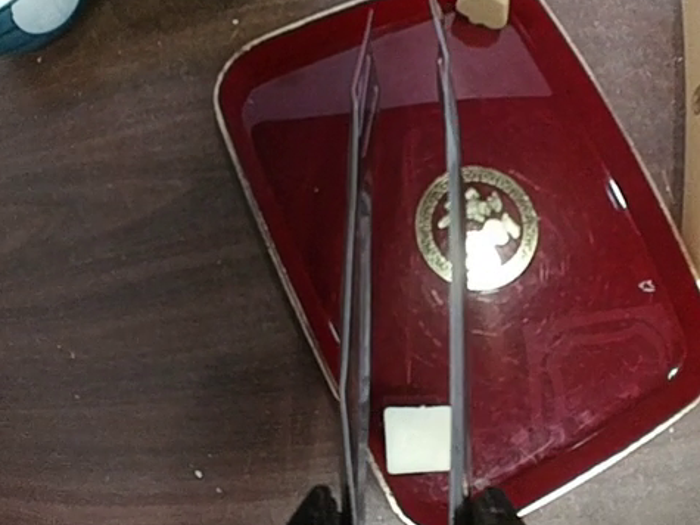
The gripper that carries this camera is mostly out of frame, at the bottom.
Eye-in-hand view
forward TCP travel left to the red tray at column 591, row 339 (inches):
4.6
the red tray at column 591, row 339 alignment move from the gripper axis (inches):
3.4 right / 1.5 down
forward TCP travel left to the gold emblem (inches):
5.7
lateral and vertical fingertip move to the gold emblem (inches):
1.7 right / 0.5 up
